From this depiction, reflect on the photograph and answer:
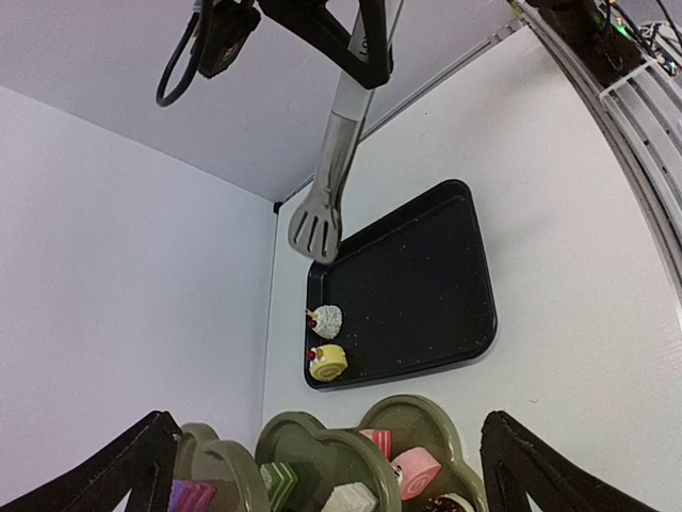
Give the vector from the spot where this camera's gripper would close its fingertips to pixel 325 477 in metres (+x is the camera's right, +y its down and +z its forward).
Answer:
(-0.006, 0.171, 0.217)

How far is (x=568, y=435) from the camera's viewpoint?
10.28 inches

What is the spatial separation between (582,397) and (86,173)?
0.908 metres

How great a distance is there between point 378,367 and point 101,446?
1.644 ft

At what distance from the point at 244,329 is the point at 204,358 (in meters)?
0.119

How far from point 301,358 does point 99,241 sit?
463mm

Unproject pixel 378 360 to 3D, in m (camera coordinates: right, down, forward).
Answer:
(0.067, 0.155, 0.494)

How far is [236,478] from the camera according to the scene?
215mm

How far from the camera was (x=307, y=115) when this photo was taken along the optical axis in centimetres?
72.0

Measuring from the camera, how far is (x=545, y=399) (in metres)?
0.296

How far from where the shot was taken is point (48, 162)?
0.593m

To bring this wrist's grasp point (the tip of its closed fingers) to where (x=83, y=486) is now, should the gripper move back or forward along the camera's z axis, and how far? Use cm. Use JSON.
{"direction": "back", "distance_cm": 4.2}

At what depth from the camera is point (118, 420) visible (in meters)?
0.522

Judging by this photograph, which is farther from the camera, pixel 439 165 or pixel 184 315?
pixel 184 315

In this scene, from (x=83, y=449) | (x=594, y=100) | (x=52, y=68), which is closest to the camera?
(x=594, y=100)

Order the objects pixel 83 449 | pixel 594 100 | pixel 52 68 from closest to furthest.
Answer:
pixel 594 100
pixel 83 449
pixel 52 68

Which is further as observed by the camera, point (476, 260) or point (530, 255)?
point (476, 260)

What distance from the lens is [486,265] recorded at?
1.258 ft

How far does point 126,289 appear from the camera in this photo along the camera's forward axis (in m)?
0.631

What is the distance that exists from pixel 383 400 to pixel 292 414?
135mm

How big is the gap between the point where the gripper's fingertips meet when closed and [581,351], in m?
0.310

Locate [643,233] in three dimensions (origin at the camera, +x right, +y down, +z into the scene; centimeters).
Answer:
(30.3, -1.7, 26.2)

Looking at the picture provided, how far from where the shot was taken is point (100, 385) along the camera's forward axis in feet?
1.735

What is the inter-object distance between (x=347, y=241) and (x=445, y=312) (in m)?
0.227

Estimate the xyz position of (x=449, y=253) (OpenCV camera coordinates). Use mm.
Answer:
(154, 4, 459)

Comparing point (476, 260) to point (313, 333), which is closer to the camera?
point (476, 260)

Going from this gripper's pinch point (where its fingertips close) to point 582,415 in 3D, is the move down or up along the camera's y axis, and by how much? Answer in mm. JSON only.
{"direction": "down", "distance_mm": 101}
